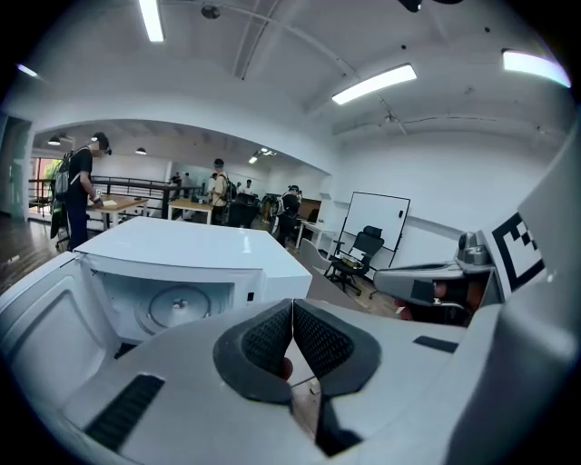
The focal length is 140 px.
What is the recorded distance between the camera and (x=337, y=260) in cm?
212.4

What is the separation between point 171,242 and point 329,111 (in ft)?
11.779

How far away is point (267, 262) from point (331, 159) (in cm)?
366.5

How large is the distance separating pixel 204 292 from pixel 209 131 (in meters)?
2.907

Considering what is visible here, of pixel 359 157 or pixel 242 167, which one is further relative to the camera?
pixel 242 167

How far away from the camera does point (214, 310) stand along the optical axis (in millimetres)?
332

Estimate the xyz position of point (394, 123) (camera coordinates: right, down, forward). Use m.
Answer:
(1.898, -2.009, 1.765)

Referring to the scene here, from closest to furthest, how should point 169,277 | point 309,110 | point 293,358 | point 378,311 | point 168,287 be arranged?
1. point 169,277
2. point 293,358
3. point 168,287
4. point 378,311
5. point 309,110

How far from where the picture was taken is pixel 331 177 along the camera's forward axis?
334.9 centimetres

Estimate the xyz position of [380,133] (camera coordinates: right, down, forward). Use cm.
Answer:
(192.8, -211.6, 227.5)

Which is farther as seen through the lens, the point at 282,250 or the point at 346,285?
the point at 346,285

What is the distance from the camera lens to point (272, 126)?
2379mm

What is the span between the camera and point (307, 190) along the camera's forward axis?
4112mm

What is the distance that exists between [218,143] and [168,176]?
83.65 inches

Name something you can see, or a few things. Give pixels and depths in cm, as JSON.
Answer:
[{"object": "round turntable", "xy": [178, 303], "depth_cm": 29.8}]

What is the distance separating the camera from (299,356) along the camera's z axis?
0.981 feet

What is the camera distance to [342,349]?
54 millimetres

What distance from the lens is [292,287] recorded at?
243mm
